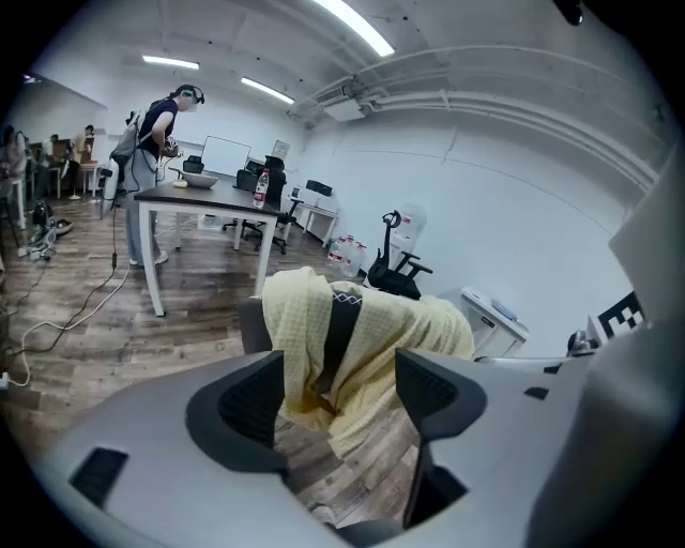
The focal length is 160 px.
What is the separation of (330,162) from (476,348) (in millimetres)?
4304

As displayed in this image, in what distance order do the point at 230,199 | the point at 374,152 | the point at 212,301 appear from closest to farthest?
1. the point at 230,199
2. the point at 212,301
3. the point at 374,152

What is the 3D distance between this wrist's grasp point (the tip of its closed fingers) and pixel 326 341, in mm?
93

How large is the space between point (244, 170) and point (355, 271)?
7.039 ft

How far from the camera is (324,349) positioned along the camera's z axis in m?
0.20

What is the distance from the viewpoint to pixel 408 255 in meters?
1.82

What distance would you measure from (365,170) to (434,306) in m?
3.06

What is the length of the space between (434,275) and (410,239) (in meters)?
0.55

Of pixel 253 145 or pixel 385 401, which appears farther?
pixel 253 145

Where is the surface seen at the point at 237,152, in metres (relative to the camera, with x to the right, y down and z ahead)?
(-2.648, -3.037, 3.076)

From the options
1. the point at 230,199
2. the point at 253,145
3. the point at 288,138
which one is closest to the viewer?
the point at 230,199

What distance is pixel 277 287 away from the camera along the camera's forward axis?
163 millimetres

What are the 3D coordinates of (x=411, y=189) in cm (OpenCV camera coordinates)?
(97.2, -117.4, 203.5)

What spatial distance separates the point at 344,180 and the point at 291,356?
342.8 centimetres

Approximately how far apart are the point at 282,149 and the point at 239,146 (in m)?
1.20

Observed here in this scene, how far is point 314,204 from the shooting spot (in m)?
2.60

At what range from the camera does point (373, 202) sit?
2.51m

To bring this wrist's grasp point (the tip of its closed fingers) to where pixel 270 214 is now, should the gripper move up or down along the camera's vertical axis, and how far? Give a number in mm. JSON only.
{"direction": "up", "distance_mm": 405}

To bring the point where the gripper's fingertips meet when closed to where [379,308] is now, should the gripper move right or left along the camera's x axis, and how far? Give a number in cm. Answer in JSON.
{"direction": "right", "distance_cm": 3.4}

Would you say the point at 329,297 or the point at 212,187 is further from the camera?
the point at 212,187

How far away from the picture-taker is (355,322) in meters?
0.18

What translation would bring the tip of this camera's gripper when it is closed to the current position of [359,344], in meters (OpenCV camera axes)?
(0.012, 0.031, 0.072)

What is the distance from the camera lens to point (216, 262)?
1422 millimetres

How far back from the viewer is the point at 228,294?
3.718 feet

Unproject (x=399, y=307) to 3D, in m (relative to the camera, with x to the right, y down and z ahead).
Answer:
(0.068, 0.042, 0.185)

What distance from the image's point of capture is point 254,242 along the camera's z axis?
2195 millimetres
